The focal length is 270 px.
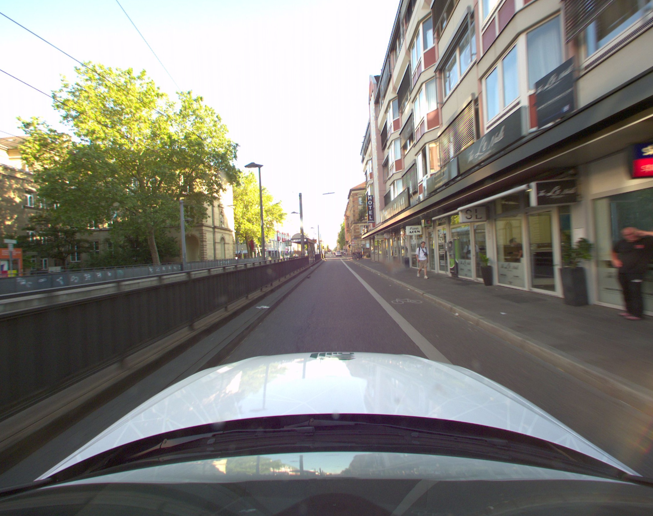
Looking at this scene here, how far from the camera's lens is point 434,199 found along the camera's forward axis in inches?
423

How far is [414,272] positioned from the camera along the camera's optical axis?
50.8 ft

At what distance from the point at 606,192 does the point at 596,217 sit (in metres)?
0.55

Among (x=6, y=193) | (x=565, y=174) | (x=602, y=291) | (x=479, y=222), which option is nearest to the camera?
(x=602, y=291)

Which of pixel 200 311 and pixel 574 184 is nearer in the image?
pixel 200 311

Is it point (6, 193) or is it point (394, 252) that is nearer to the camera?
point (394, 252)

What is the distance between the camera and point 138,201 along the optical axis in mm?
24809

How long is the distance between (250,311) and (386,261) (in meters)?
22.6

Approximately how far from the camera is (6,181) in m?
31.6

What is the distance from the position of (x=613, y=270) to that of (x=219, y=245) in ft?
149

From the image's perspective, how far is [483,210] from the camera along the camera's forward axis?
907cm

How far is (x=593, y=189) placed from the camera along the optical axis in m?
5.46

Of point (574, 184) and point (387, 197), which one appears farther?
point (387, 197)

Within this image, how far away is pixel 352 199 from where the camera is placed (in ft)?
229

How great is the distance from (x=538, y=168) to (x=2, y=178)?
49928 mm

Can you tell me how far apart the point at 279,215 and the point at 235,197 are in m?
9.83

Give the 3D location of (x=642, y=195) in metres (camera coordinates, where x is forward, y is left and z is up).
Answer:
(4.63, -5.52, 1.09)

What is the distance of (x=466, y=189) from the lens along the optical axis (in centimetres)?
857

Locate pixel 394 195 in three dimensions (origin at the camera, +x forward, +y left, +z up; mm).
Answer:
(20918, -5284, 4826)

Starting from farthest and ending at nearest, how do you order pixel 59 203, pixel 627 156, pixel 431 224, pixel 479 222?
pixel 59 203 > pixel 431 224 > pixel 479 222 > pixel 627 156

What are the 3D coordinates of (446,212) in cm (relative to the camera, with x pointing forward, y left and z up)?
(1183, -532, 200)

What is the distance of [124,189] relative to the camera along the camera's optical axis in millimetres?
22793

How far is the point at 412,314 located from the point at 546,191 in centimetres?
391
